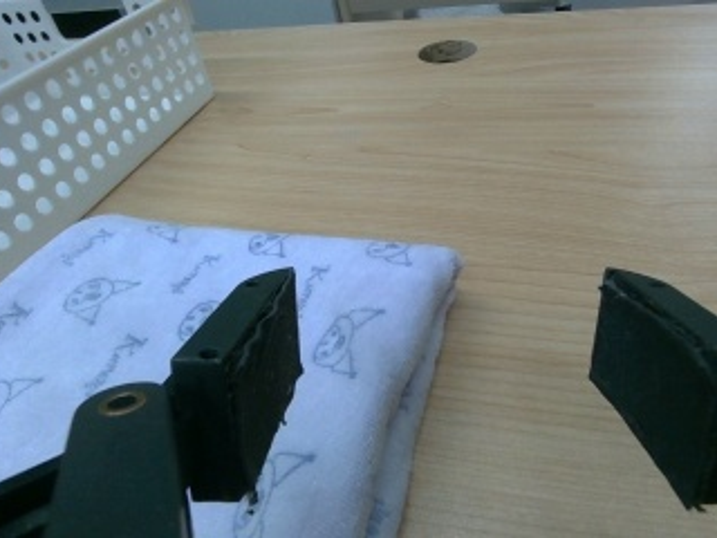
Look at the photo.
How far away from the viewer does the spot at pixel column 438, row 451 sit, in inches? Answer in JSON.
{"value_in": 6.3}
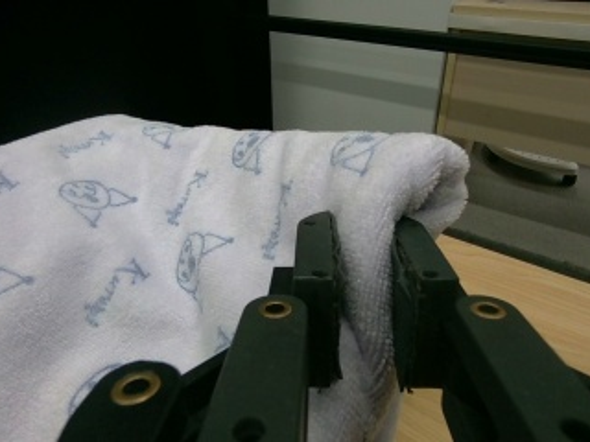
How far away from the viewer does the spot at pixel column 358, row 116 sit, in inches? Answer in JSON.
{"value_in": 58.1}
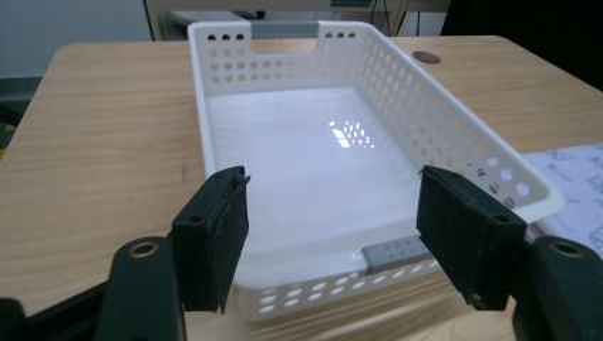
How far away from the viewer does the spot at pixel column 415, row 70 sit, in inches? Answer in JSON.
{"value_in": 11.7}
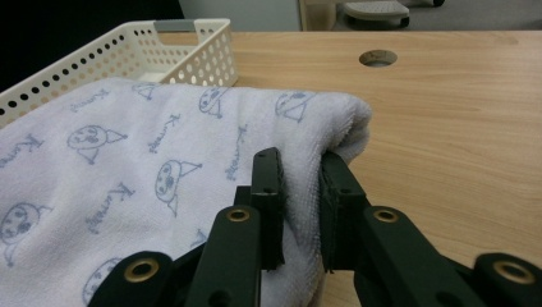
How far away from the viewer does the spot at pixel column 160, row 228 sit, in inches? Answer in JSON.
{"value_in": 4.1}
